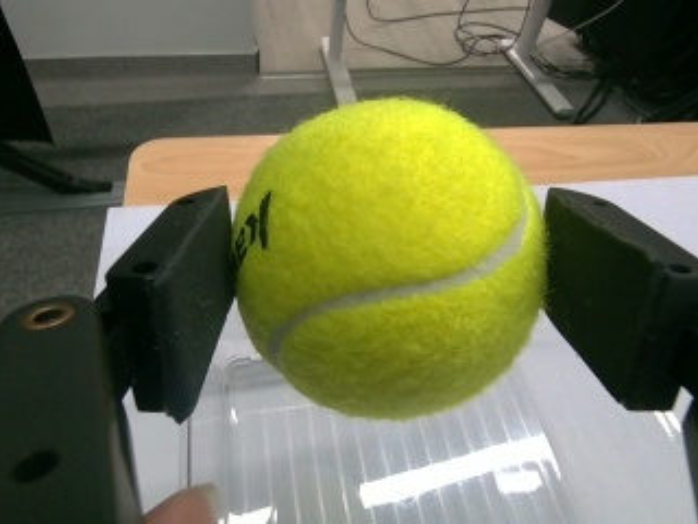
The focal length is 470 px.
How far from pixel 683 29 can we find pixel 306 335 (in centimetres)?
191.0

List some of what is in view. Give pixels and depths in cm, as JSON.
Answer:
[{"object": "tennis ball", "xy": [389, 256], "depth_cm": 8.2}]

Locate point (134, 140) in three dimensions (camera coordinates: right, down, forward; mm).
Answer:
(-610, -344, 1343)

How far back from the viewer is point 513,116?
165.2 cm

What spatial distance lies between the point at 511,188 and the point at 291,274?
1.82 inches

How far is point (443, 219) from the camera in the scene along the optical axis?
3.27 inches

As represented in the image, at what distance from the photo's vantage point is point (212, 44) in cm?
150.0

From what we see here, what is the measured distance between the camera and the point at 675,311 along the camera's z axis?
7.5 cm

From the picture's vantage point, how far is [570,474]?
210mm

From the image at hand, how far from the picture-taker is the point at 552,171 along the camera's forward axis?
0.40m

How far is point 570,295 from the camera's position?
9.8 centimetres

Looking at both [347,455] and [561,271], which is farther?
[347,455]

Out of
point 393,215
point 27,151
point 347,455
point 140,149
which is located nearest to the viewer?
point 393,215

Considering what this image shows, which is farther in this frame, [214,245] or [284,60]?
[284,60]

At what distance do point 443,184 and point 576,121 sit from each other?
182.4 cm

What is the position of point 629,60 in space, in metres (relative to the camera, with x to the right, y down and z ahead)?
(1.006, -0.723, 1.667)

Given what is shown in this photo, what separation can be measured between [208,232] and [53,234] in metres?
1.18

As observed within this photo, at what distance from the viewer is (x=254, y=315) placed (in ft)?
0.33
